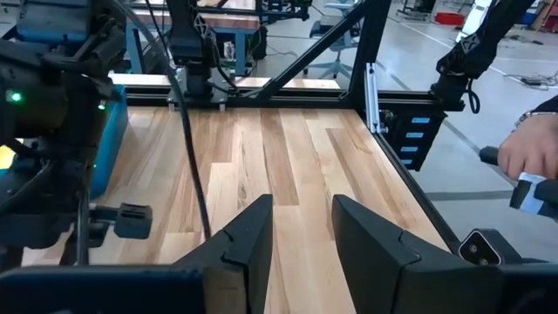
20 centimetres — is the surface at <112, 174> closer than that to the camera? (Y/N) N
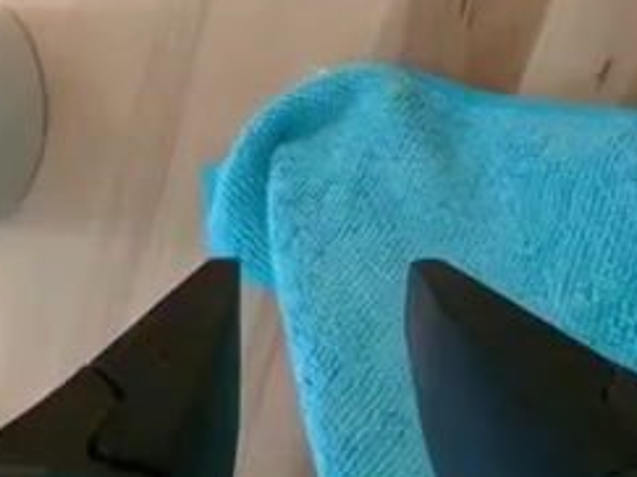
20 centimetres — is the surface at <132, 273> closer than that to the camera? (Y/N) N
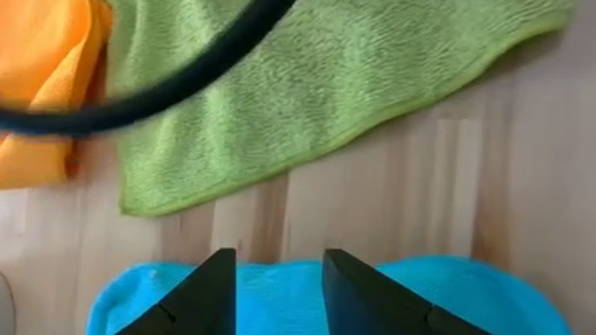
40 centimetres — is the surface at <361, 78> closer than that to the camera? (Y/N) Y
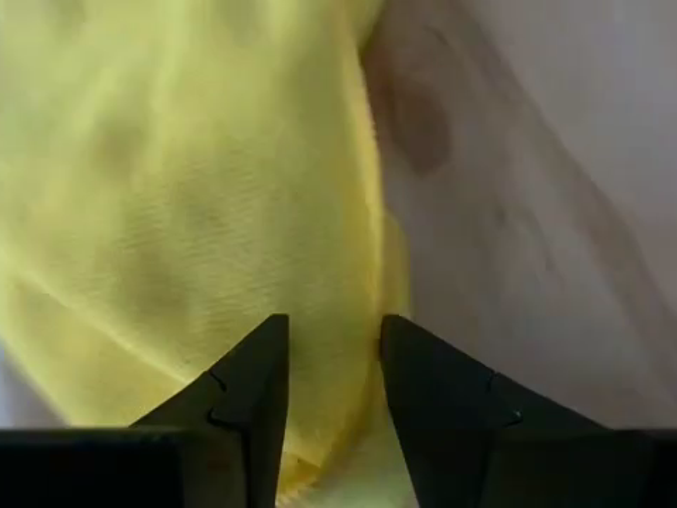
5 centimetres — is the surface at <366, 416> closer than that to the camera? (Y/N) N
